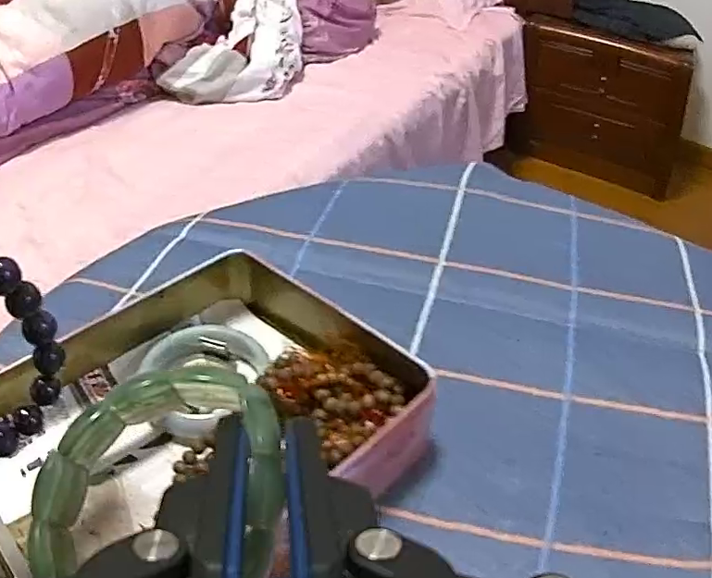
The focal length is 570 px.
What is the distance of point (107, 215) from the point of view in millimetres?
703

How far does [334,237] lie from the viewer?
398 millimetres

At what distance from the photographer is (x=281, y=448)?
0.113 meters

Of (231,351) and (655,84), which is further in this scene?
(655,84)

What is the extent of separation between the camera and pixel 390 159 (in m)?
0.983

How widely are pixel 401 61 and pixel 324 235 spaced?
93.8 centimetres

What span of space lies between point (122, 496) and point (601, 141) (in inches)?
68.03

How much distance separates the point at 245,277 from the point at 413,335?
105mm

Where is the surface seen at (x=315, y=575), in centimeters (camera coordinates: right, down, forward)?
(-0.5, 4.2, 7.5)

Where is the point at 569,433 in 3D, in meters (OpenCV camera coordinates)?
(0.115, 0.074, 0.279)

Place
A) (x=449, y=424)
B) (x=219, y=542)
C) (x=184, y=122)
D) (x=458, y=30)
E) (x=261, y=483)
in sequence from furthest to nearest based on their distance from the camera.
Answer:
(x=458, y=30) → (x=184, y=122) → (x=449, y=424) → (x=261, y=483) → (x=219, y=542)

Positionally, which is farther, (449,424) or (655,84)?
(655,84)

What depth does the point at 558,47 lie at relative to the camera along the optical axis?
1.528m

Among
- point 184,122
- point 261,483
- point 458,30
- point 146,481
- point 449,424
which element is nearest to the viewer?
point 261,483

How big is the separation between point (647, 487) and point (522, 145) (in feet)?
5.452

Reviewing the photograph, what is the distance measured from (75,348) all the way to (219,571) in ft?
0.751

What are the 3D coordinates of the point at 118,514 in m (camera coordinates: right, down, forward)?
(-0.107, 0.106, 0.231)

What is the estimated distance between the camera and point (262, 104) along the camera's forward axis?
997mm

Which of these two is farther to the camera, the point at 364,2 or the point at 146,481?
the point at 364,2

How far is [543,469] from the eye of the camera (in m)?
0.263

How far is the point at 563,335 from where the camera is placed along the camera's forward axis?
0.330 metres

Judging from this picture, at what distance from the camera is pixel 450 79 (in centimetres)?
118.1

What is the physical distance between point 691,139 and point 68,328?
7.051ft
